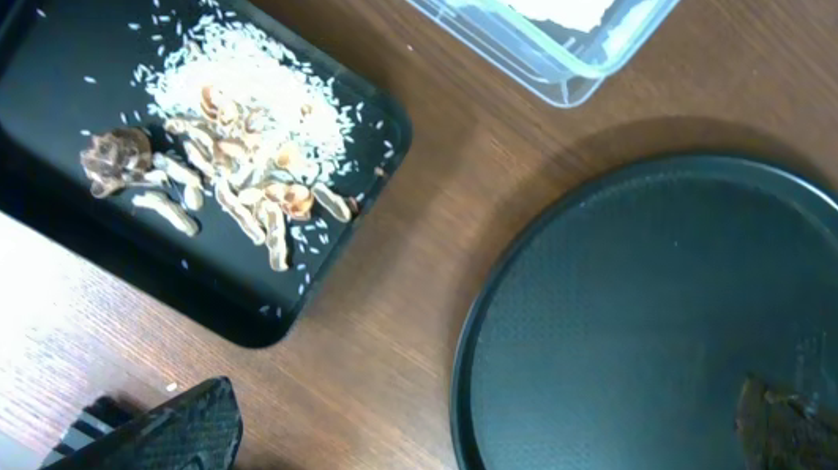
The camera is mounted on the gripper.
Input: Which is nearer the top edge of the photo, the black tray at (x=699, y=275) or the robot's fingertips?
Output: the black tray at (x=699, y=275)
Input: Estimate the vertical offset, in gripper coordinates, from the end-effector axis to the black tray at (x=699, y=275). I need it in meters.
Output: down: 0.137 meters
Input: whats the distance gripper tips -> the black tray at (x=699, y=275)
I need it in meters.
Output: approx. 0.338 meters
